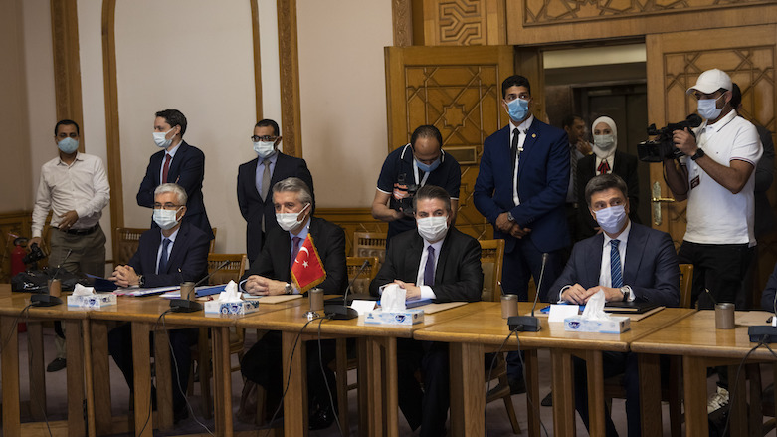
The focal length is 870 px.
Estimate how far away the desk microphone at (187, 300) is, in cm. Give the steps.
Edge pixels: (226, 260), (184, 312)
Real size parallel to the image plane ~ 27.0 cm
Size in the image = sqrt((226 - 184)**2 + (312 - 260)**2) = 67 px
Depth = focal length * real size / size in the image = 870 * 27.0 / 67 = 350.6 cm
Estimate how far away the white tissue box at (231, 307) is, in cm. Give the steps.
Edge pixels: (203, 307), (258, 306)
Real size parallel to the image plane ~ 21.9 cm
Size in the image = sqrt((258 - 203)**2 + (307 - 306)**2) = 55 px
Depth = focal length * real size / size in the image = 870 * 21.9 / 55 = 346.4 cm
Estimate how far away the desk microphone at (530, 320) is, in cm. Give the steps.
Edge pixels: (543, 253), (535, 332)
Real size parallel to the image plane ~ 25.3 cm
Size in the image = sqrt((543 - 535)**2 + (332 - 253)**2) = 79 px
Depth = focal length * real size / size in the image = 870 * 25.3 / 79 = 278.6 cm
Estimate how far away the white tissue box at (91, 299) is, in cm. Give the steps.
Edge pixels: (66, 302), (116, 300)
Real size parallel to the image plane ~ 21.6 cm
Size in the image = sqrt((116 - 66)**2 + (302 - 300)**2) = 50 px
Depth = focal length * real size / size in the image = 870 * 21.6 / 50 = 375.8 cm
